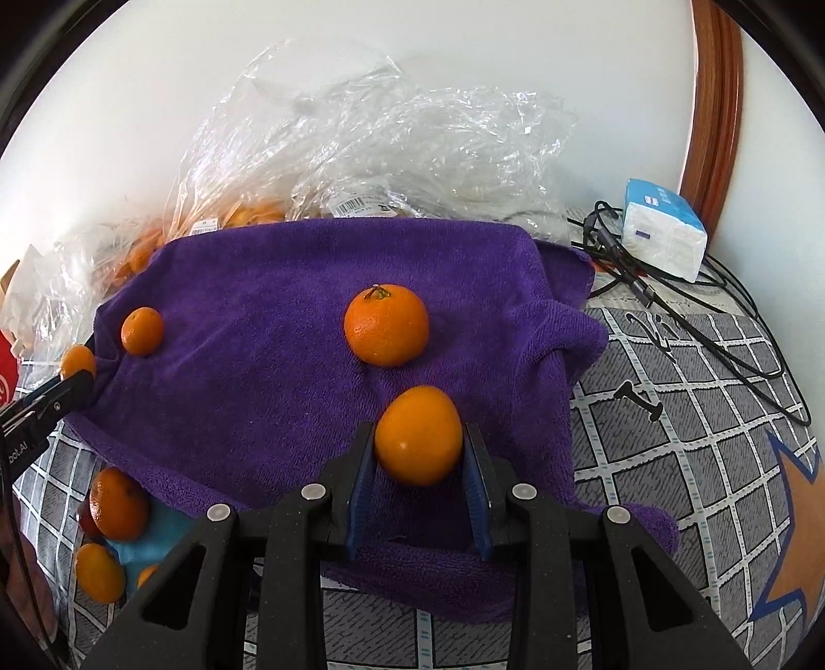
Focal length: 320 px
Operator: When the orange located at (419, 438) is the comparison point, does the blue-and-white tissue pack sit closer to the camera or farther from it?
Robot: Farther
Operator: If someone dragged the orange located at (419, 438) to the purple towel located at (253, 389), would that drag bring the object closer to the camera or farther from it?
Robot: Farther
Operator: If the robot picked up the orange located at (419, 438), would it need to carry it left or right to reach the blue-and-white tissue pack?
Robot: Right
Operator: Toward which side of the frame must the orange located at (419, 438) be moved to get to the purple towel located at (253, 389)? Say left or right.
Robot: Left
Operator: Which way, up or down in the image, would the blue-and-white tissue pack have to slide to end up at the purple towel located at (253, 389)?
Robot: Down
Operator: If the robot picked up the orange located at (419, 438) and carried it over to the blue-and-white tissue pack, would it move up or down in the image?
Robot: Up
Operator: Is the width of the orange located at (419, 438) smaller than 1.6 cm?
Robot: No
